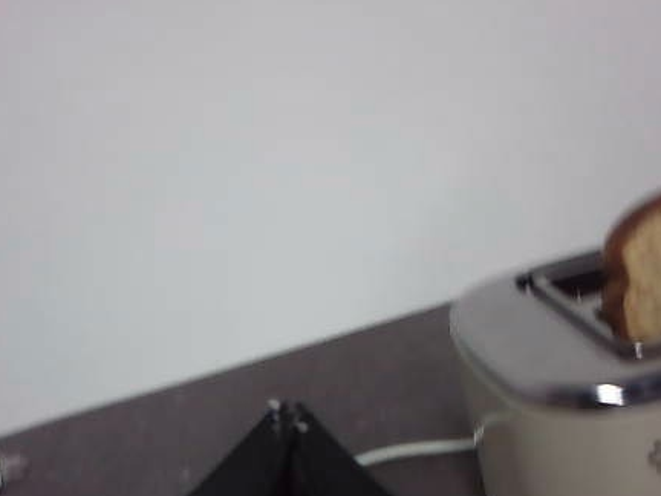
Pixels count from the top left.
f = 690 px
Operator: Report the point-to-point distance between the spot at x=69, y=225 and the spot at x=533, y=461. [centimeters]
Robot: 57.8 cm
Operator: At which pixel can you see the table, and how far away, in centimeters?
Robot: x=94, y=486, 63.1 cm
